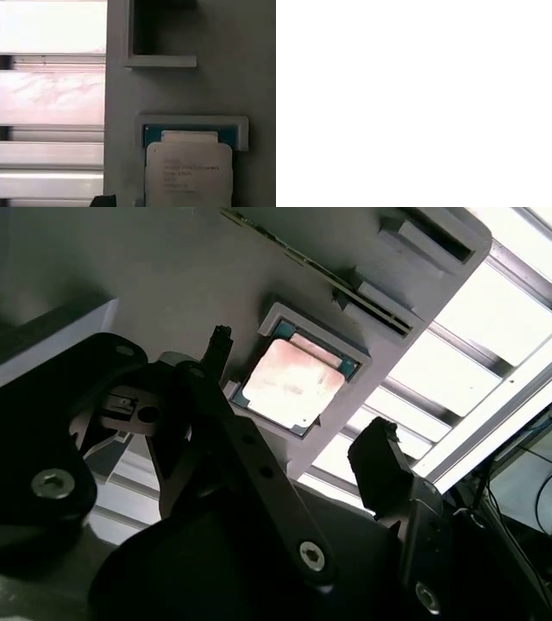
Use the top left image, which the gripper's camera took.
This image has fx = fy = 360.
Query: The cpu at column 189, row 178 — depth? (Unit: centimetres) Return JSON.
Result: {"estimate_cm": 18.2}
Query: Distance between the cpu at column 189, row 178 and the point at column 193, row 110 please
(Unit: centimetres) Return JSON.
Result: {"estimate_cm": 3.5}
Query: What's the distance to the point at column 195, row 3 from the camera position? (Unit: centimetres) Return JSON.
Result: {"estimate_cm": 18.2}
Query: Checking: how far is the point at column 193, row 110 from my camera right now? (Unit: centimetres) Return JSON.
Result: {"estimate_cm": 19.4}
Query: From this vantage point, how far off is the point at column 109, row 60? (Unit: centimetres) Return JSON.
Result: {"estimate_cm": 19.8}
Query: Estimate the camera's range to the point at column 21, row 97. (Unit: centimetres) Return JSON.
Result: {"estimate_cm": 21.2}
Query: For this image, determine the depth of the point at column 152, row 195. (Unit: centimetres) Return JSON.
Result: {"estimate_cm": 18.5}
